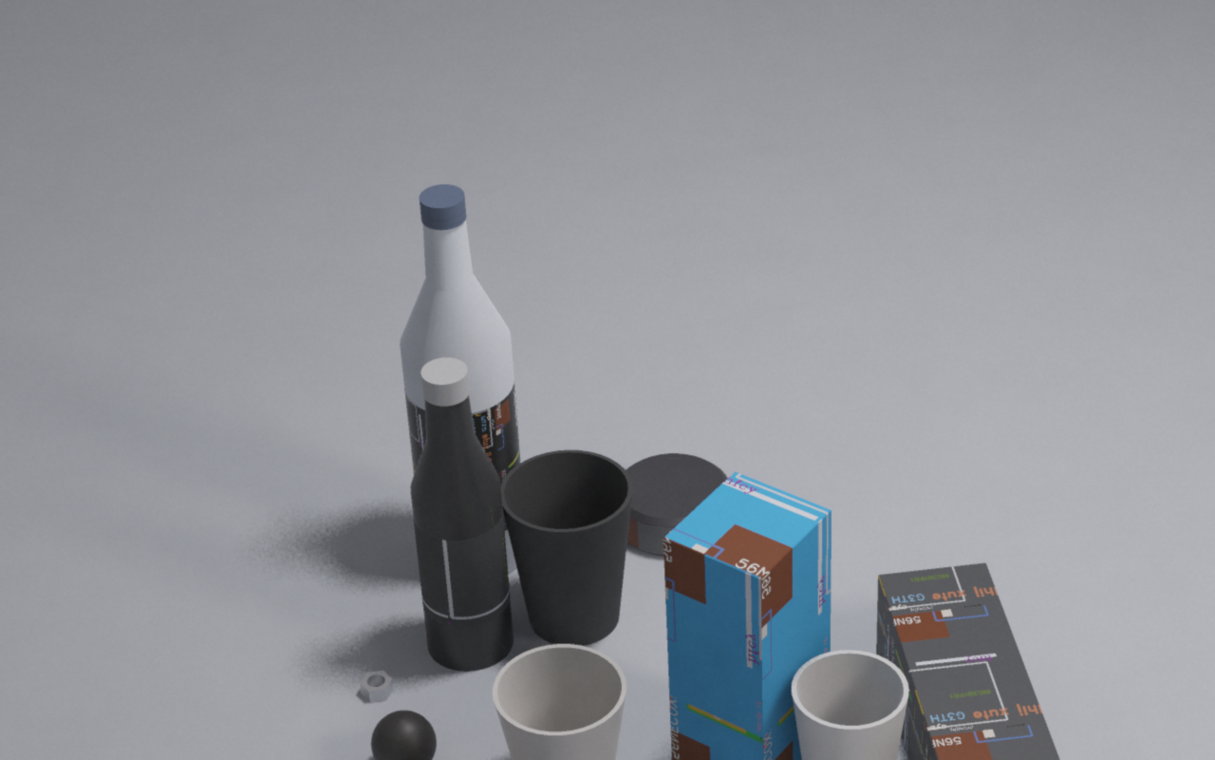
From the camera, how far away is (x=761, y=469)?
1.963 meters

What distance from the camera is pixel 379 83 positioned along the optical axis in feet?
8.109

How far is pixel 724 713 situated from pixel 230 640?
0.388 meters

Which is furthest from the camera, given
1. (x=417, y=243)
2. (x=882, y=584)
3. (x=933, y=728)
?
(x=417, y=243)

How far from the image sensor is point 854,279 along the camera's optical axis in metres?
2.166

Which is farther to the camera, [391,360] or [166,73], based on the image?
[166,73]

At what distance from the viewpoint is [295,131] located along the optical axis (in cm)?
240.4

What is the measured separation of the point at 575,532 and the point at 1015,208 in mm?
677

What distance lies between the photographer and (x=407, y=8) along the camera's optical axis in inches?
102.10

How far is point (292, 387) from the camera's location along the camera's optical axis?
2076 millimetres

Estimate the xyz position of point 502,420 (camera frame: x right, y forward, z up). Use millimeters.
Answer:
(-72, 1802, -28)

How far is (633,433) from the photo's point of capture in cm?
200.6

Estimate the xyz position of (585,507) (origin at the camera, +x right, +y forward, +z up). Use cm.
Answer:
(-1.6, 182.3, -8.9)

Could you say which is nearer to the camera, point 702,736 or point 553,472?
point 702,736

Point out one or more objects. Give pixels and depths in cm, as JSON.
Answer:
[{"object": "nut", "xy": [374, 681], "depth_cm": 178.3}, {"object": "bottle", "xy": [459, 530], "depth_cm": 172.2}]

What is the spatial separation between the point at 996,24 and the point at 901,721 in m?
1.074

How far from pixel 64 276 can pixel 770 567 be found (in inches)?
34.89

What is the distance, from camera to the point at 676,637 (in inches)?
64.19
